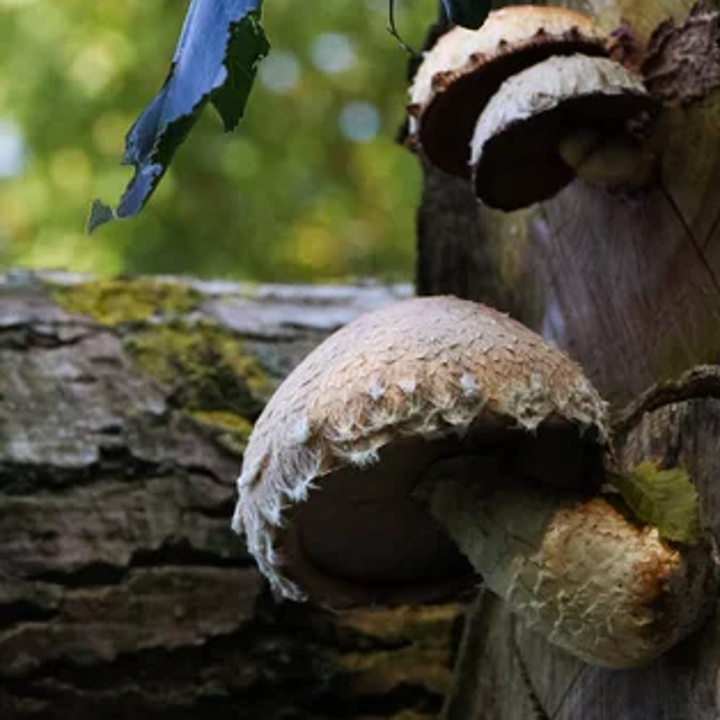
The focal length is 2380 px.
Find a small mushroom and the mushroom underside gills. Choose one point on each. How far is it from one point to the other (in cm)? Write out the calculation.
Small mushroom: pixel (459, 487), depth ≈ 79.6 cm
Mushroom underside gills: pixel (400, 526), depth ≈ 85.2 cm
Gap in the image plane ≈ 2.6 cm
Depth gap = 85.2 − 79.6 = 5.6 cm
Straight-line distance = √(gap in the image plane² + depth gap²) = √(2.6² + 5.6²) = 6.2 cm
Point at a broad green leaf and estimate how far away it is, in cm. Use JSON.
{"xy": [200, 65], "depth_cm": 71.2}
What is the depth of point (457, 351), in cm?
76.2
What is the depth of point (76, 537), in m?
0.965
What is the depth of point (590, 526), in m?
0.767
